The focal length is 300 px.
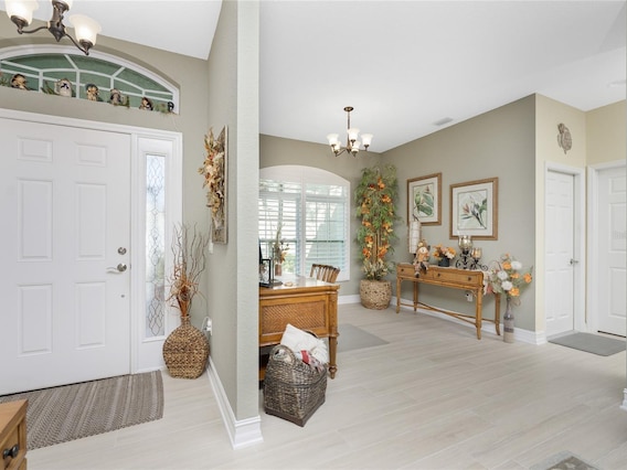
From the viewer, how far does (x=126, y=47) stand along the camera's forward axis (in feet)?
8.94

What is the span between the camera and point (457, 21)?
2.51 meters

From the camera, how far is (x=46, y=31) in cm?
247

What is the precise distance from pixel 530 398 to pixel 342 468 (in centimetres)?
178

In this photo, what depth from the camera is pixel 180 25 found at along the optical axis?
2548 millimetres

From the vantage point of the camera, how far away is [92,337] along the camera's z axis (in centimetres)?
255

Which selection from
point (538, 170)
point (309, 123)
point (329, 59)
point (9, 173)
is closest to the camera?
point (9, 173)

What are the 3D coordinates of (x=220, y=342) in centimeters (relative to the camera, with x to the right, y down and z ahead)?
(-75, 85, 233)

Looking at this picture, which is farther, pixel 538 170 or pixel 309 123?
pixel 309 123

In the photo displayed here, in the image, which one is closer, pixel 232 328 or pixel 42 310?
pixel 232 328

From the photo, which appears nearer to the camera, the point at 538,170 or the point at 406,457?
the point at 406,457

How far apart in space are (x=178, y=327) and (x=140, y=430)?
98 cm

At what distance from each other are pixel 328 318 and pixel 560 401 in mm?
1928

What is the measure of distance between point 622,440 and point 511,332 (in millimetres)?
1882

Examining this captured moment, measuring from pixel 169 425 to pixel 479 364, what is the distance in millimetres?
2918

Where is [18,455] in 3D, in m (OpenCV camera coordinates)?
(-0.99, 0.74, 0.95)

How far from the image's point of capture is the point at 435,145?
16.7 feet

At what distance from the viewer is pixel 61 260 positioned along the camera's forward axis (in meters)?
2.45

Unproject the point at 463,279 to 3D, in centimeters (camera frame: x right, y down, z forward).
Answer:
(202, 61, 416)

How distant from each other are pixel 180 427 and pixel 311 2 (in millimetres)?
3205

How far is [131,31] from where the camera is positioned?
8.51 ft

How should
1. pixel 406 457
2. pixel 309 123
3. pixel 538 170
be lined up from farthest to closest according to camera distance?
pixel 309 123
pixel 538 170
pixel 406 457

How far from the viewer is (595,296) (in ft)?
14.2
